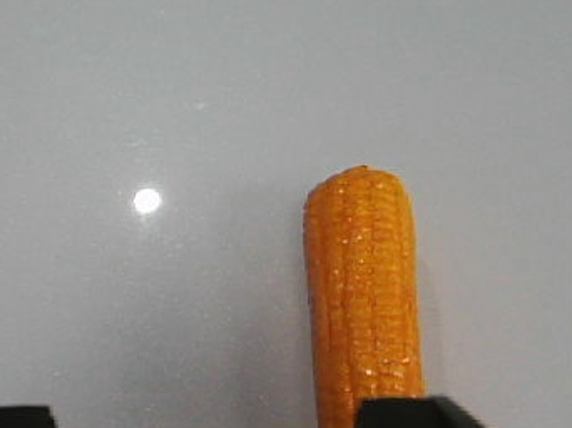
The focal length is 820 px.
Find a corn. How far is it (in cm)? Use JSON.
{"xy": [360, 221], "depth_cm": 31.9}
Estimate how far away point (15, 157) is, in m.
0.42
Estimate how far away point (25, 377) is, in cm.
36.1
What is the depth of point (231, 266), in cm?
36.9
